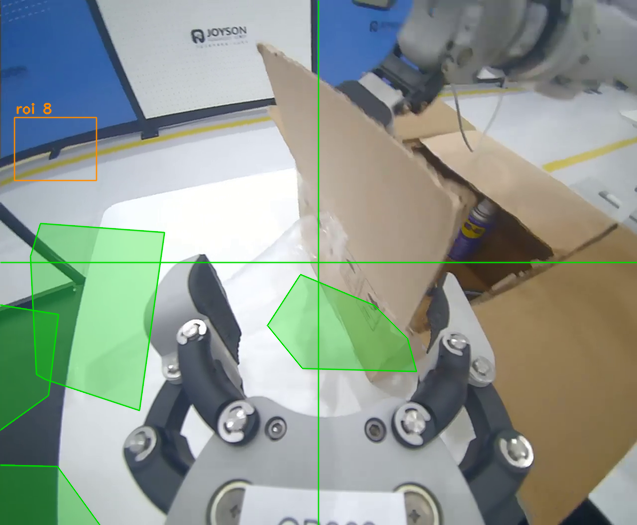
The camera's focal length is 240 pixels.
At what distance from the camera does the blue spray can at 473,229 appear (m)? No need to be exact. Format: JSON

{"estimate_m": 0.34}

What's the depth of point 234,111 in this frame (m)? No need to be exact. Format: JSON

{"estimate_m": 2.03}

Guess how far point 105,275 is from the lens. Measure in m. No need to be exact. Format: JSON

{"estimate_m": 0.37}

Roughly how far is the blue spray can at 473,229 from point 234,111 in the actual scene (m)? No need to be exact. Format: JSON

{"estimate_m": 2.35}

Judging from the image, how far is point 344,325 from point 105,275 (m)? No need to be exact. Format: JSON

{"estimate_m": 0.40}

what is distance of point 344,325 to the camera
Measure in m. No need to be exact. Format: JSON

{"estimate_m": 0.31}

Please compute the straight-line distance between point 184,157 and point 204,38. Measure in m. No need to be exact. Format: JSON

{"estimate_m": 0.87}

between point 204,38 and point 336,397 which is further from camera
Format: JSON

{"estimate": "point 204,38"}

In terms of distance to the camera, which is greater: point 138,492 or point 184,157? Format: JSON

{"estimate": "point 184,157"}

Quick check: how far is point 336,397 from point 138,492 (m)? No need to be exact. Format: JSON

{"estimate_m": 0.22}

